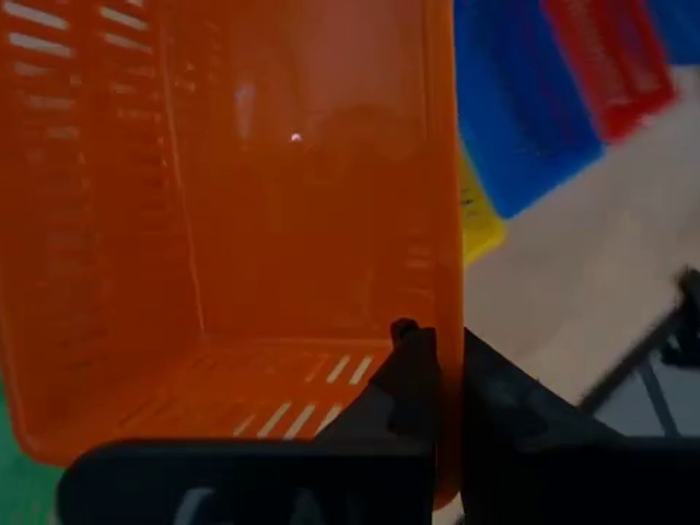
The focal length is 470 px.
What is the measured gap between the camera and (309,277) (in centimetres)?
18.2

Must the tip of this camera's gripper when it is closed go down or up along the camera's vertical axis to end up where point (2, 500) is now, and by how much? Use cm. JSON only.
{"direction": "down", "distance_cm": 8.0}

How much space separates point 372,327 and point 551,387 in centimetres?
23.6

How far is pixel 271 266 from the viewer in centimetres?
18.4

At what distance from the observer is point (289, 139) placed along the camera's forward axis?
17.7 centimetres

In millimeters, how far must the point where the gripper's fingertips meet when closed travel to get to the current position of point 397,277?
69

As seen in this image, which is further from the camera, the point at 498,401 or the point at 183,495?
the point at 498,401

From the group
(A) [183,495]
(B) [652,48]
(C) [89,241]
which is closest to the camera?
(A) [183,495]

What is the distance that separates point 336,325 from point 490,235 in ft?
0.388

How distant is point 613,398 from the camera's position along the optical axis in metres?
0.379

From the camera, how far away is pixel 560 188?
371mm

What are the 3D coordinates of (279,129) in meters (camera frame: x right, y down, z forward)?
(-0.025, -0.049, 0.178)

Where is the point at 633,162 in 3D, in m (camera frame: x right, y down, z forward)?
(0.269, -0.095, 0.421)

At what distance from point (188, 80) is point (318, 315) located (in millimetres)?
100

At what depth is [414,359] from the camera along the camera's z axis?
0.271ft

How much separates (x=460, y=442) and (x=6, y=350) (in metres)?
0.118

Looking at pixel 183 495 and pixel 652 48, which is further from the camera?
pixel 652 48

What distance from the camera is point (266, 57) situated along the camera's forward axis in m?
0.176

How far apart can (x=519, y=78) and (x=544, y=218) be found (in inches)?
4.23

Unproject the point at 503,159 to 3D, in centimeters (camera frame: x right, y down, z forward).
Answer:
(11.4, -7.6, 34.0)

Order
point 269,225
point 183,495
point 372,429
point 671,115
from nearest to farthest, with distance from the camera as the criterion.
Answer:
point 183,495
point 372,429
point 269,225
point 671,115

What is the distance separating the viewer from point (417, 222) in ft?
0.560

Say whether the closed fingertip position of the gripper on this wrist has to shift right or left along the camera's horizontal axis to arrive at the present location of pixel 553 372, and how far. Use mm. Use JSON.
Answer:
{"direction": "right", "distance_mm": 136}

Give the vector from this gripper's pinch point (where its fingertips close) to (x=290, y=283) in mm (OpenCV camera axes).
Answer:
(-44, -12, 76)

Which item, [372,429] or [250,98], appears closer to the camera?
[372,429]

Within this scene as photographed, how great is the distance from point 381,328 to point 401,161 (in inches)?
2.46

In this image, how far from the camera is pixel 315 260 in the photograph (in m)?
0.180
